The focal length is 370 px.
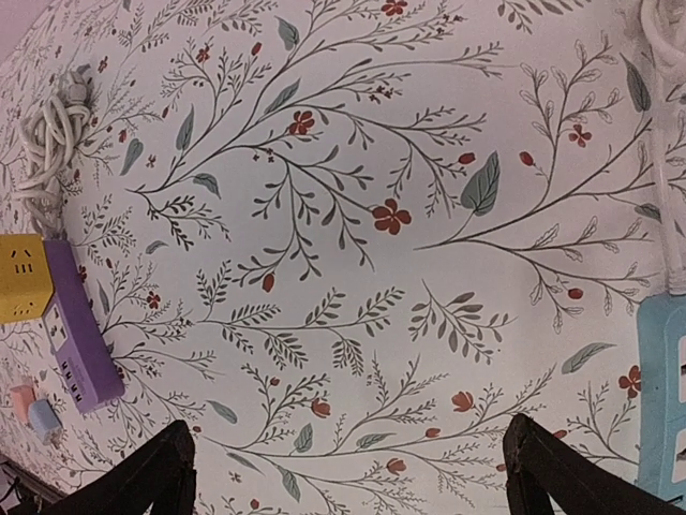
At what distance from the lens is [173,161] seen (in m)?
0.233

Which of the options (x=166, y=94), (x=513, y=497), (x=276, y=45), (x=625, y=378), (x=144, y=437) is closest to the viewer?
(x=513, y=497)

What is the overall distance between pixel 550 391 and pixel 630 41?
0.657 ft

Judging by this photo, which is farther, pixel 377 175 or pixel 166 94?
pixel 166 94

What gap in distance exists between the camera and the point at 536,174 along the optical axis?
0.162 m

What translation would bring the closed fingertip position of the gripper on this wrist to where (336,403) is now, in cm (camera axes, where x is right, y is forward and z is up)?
(-0.6, 10.5, -3.2)

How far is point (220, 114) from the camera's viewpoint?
21.9 cm

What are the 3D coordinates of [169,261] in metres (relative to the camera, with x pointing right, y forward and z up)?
(-0.121, 0.235, -0.004)

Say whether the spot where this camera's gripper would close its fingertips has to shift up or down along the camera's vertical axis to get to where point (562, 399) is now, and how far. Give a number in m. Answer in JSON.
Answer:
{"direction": "down", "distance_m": 0.023}

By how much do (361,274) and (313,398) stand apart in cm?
7.9

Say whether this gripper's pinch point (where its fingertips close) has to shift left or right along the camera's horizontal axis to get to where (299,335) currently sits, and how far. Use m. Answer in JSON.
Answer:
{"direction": "left", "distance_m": 0.027}

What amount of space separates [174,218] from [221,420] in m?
0.143

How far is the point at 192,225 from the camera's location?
227 mm

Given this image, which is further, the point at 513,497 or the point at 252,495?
the point at 252,495

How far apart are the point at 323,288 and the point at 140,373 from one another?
0.581ft

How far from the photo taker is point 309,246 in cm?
20.1

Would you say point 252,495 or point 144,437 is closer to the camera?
point 252,495

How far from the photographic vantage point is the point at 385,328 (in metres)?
0.189

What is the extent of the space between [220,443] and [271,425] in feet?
0.170

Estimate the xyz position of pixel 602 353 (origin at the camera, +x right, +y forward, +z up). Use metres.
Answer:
(0.133, 0.152, -0.050)

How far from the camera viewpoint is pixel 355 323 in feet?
0.636

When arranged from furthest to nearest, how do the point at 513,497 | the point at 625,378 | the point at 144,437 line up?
the point at 144,437
the point at 625,378
the point at 513,497

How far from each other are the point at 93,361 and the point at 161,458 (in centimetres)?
23.9

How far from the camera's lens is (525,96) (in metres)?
0.161

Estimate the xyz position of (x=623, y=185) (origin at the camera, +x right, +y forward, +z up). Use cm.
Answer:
(14.1, 14.7, 3.6)

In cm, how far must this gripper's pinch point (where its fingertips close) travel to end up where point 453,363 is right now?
10.1

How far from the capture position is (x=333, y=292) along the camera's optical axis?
0.647ft
